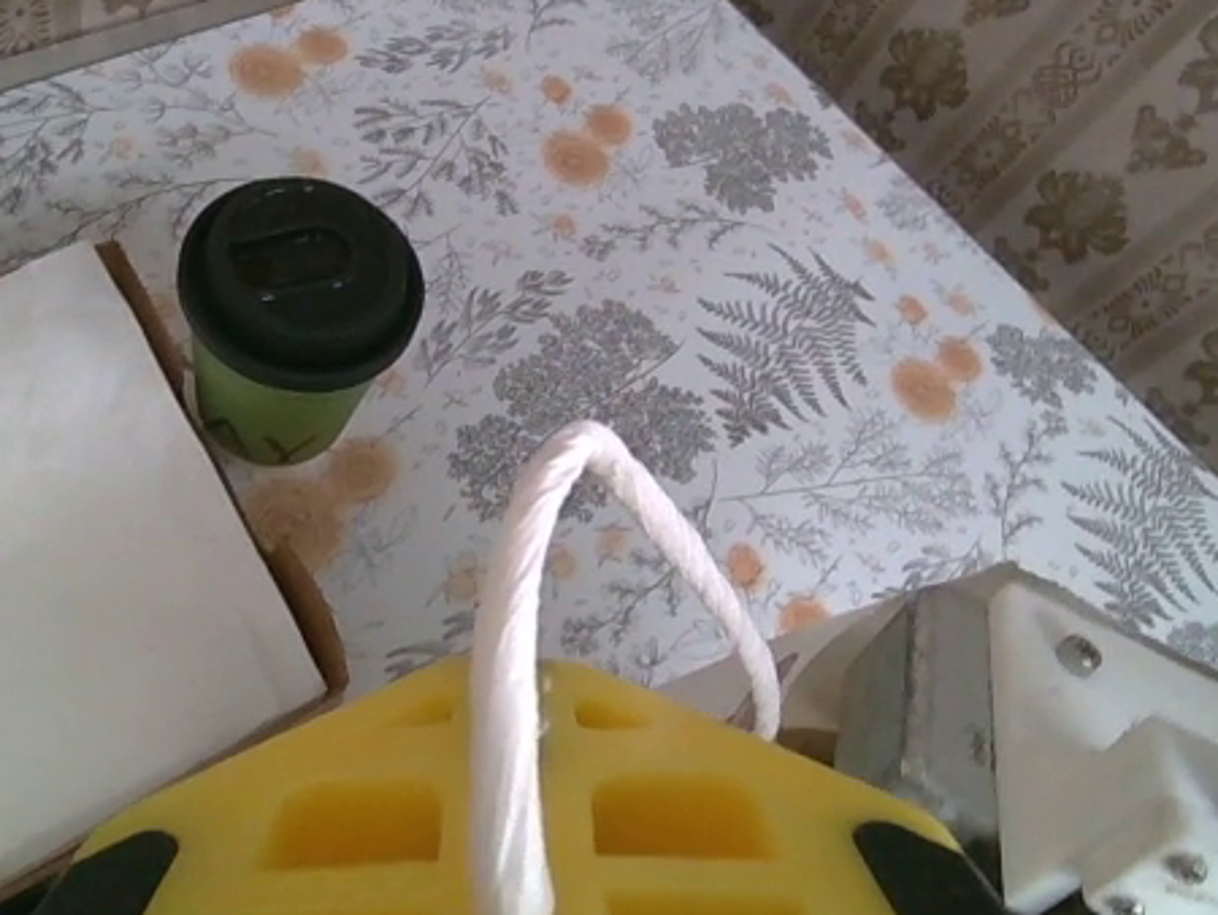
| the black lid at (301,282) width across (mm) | 88 |
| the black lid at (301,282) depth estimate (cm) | 36.9 |
